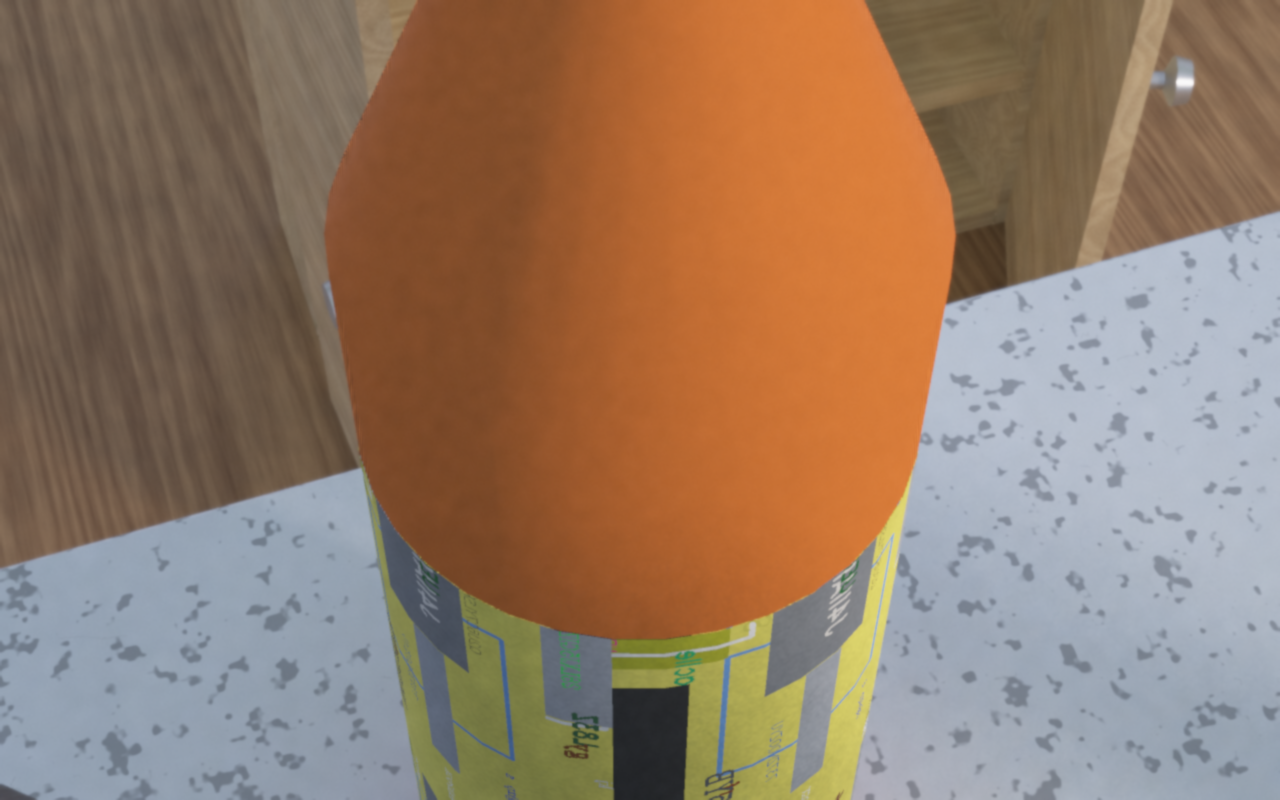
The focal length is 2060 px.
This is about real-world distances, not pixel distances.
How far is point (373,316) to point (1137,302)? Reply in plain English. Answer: The distance is about 0.292 metres.
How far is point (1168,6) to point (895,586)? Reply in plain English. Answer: The distance is about 0.703 metres.
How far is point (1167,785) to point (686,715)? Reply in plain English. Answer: The distance is about 0.173 metres.
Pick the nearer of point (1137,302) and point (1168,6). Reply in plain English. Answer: Point (1137,302) is closest.
